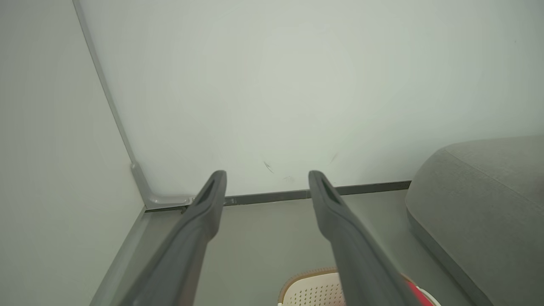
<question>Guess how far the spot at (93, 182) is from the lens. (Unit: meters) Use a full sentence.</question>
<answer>From the lens, the spot at (93, 182) is about 0.553 m away.</answer>
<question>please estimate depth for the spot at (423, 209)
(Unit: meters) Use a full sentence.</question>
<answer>The spot at (423, 209) lies at roughly 0.609 m from the camera.</answer>
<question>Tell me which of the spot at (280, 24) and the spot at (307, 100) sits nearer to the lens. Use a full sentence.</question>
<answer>Comparing the spot at (280, 24) and the spot at (307, 100), the smaller distance from the camera belongs to the spot at (280, 24).</answer>
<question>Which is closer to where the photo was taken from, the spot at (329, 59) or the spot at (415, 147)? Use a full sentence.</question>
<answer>Depth-wise, of the spot at (329, 59) and the spot at (415, 147), the nearer is the spot at (329, 59).</answer>
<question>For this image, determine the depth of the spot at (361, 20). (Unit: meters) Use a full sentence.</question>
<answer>The spot at (361, 20) has a depth from the camera of 0.616 m.</answer>
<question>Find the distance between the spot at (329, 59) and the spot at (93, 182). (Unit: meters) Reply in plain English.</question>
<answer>Straight-line distance, the spot at (329, 59) to the spot at (93, 182): 0.796 m.</answer>
